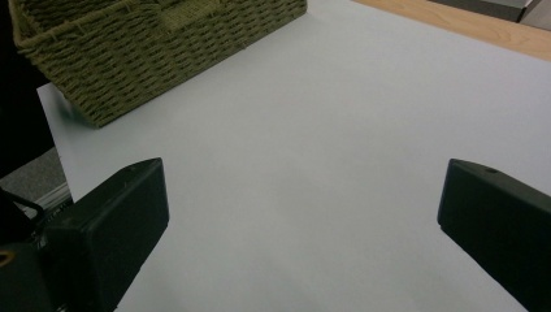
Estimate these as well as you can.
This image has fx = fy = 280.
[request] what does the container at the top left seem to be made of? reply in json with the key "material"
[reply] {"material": "woven rope or wicker"}
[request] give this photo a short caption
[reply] robot gripper over a mostly empty white table
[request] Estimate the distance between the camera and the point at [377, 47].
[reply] 0.386 m.
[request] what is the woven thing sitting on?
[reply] it's sitting on the white surface.
